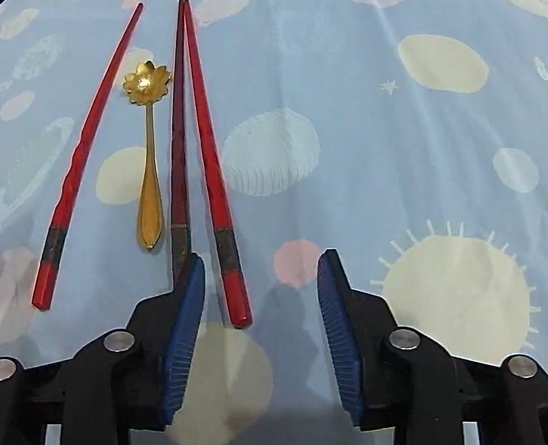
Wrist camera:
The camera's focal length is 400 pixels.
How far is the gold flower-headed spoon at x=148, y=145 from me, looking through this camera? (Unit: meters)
Somewhere near 0.193 m.
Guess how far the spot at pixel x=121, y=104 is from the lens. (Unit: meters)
It's 0.213 m away.
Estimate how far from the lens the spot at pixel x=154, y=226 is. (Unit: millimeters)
Its depth is about 166 mm.
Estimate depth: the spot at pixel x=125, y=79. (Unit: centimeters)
Close to 21.2 cm.
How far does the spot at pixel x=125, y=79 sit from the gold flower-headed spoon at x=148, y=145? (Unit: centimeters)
Approximately 5.3 cm.
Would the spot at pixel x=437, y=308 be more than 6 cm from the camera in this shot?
Yep
